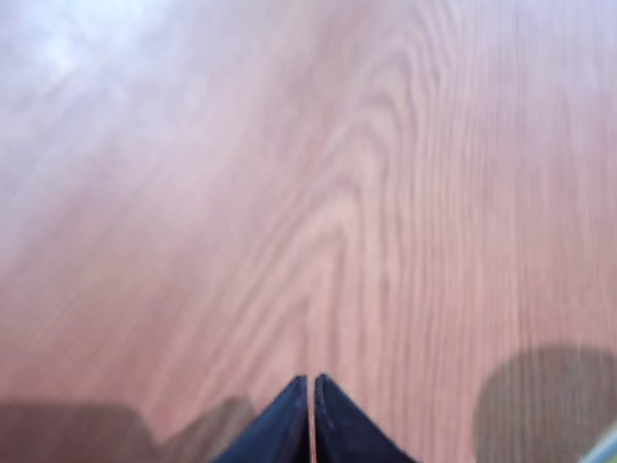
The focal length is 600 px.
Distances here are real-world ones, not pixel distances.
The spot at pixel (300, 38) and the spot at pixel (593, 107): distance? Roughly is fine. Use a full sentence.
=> The segment joining the spot at pixel (300, 38) and the spot at pixel (593, 107) has a length of 15 centimetres.
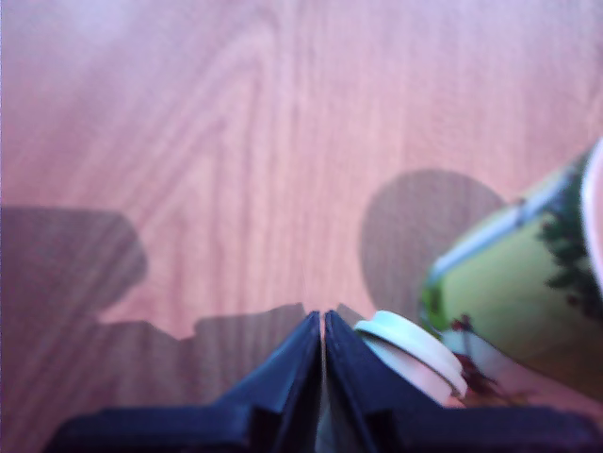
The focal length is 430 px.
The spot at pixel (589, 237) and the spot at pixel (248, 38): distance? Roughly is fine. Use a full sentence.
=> The segment joining the spot at pixel (589, 237) and the spot at pixel (248, 38) has a length of 16 centimetres.
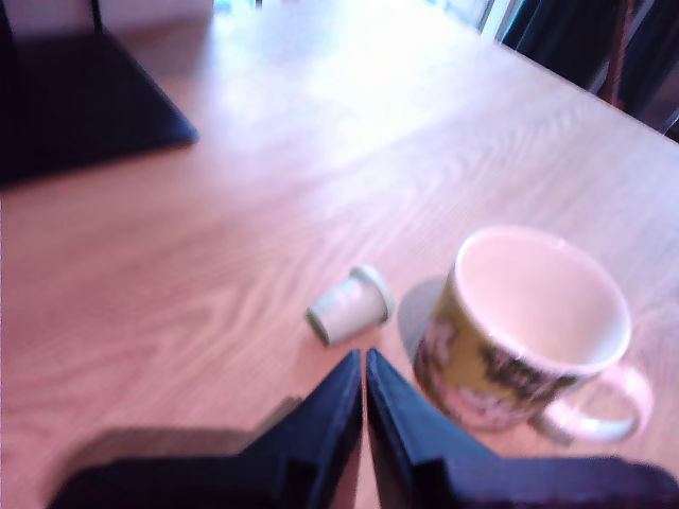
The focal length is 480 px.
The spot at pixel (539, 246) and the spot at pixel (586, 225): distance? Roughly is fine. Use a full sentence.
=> The segment joining the spot at pixel (539, 246) and the spot at pixel (586, 225) has a length of 17 centimetres.
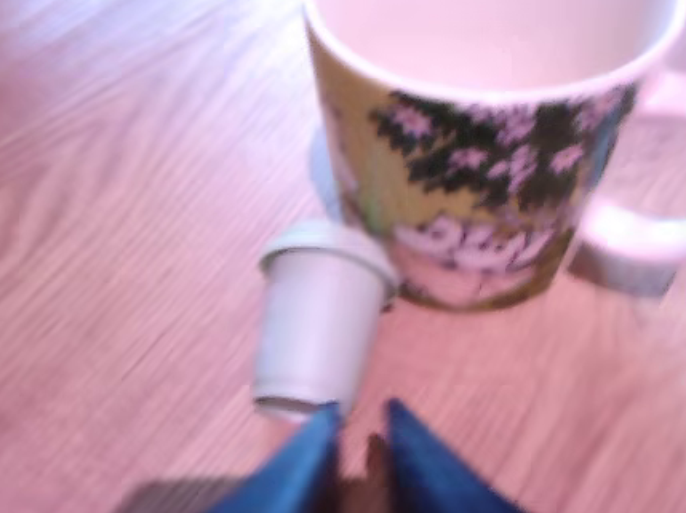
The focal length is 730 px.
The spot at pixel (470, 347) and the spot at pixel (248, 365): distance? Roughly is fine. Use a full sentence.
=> The segment joining the spot at pixel (470, 347) and the spot at pixel (248, 365) has a length of 6 centimetres.
